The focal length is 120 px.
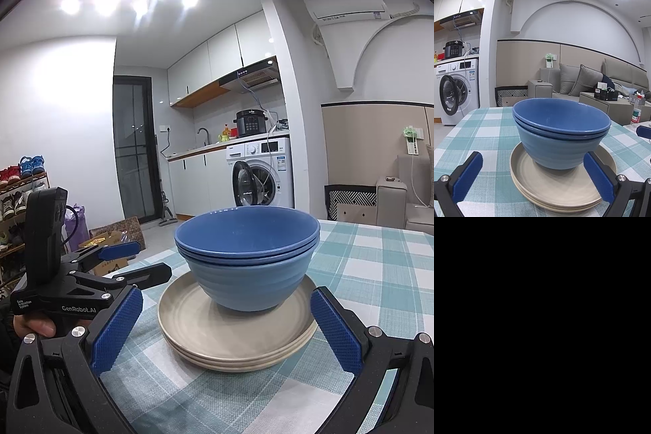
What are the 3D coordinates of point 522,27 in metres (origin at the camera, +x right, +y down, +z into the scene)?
(-0.300, -1.326, 1.626)

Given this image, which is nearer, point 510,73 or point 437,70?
point 437,70

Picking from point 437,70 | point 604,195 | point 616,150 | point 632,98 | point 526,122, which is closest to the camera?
point 604,195

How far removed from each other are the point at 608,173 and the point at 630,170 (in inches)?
8.97

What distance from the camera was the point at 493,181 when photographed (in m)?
0.175

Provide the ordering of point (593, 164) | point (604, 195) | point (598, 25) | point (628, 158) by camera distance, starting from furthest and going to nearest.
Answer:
point (598, 25) → point (628, 158) → point (593, 164) → point (604, 195)

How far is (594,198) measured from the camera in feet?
0.434

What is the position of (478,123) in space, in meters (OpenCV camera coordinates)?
(-0.248, 0.055, 0.418)

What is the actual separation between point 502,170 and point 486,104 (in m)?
1.334

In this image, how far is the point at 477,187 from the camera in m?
0.153

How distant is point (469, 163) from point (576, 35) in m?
2.403

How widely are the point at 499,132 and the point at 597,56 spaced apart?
2.355m

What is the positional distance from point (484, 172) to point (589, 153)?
0.199 meters

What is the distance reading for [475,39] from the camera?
1554 millimetres

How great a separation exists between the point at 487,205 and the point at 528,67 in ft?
6.342

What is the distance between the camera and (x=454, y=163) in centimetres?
19.4

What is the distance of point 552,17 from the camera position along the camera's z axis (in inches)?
67.98

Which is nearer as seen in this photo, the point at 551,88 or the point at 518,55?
the point at 551,88

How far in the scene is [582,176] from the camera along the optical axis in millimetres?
182

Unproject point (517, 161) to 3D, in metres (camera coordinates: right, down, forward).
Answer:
(-0.044, 0.097, 0.203)

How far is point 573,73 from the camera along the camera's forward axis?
170.2cm

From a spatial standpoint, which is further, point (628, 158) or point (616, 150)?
point (616, 150)

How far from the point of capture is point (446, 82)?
1.063 meters
